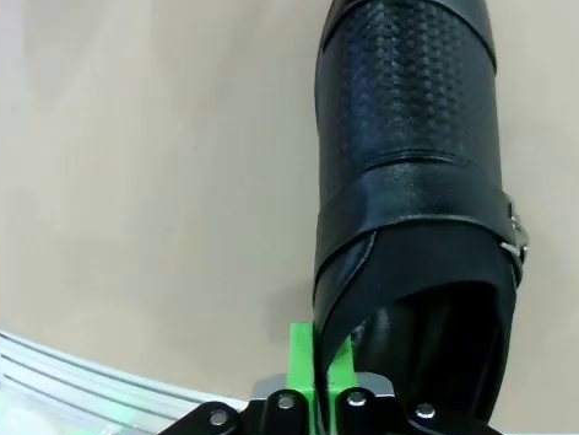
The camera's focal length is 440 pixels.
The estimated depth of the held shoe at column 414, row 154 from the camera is 13.2 centimetres.
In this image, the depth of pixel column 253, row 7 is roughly 22.9 centimetres.
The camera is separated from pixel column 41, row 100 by 26.2 centimetres.
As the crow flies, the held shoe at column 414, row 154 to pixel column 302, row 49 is 12.2 centimetres.
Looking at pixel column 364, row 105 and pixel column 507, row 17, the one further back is pixel column 507, row 17.
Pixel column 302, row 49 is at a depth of 22.7 centimetres.
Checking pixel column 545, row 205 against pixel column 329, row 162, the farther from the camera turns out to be pixel column 545, row 205.
